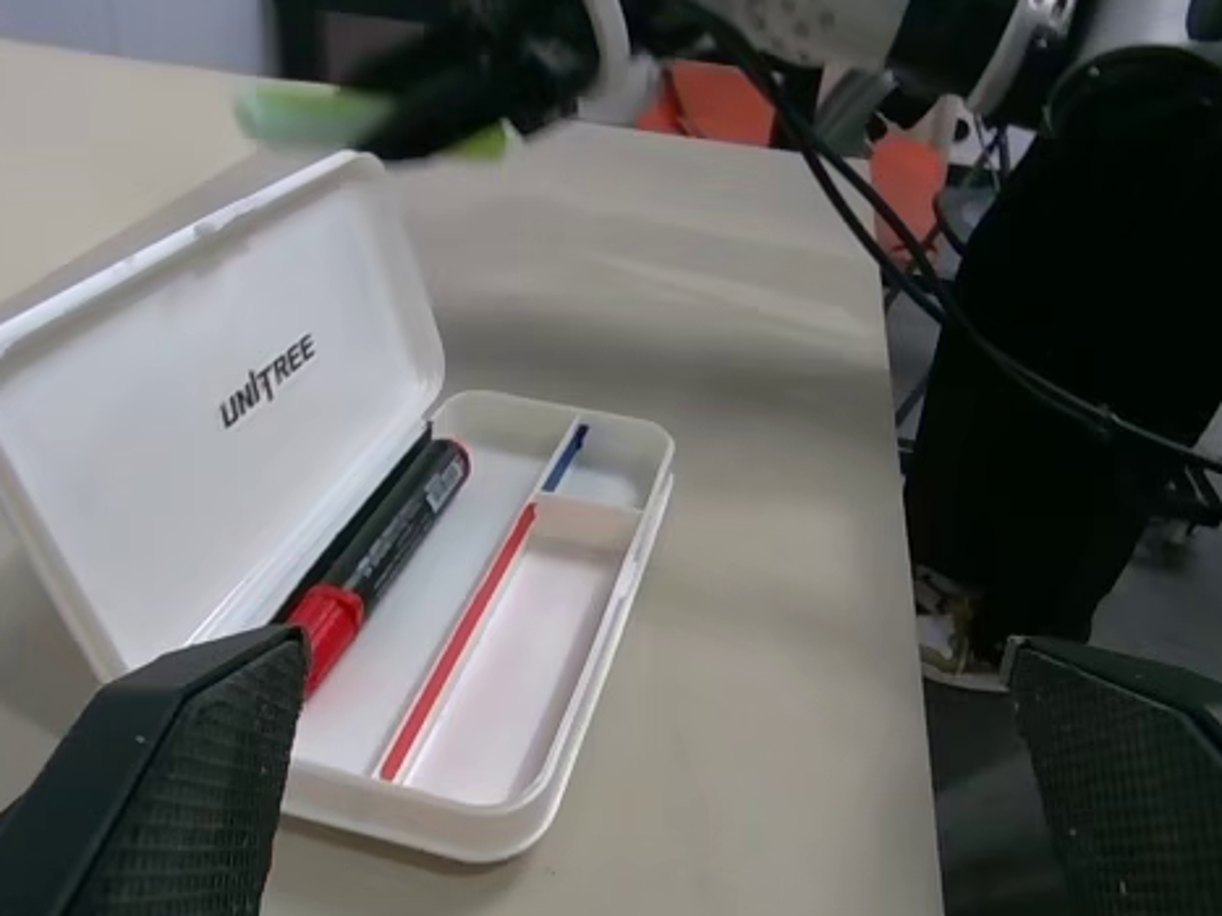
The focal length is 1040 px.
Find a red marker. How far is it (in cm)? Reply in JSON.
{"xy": [344, 598], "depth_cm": 26.9}
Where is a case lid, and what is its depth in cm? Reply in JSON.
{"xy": [187, 417], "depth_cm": 24.5}
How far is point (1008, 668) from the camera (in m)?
0.107
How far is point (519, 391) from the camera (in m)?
0.399
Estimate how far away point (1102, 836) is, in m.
0.086
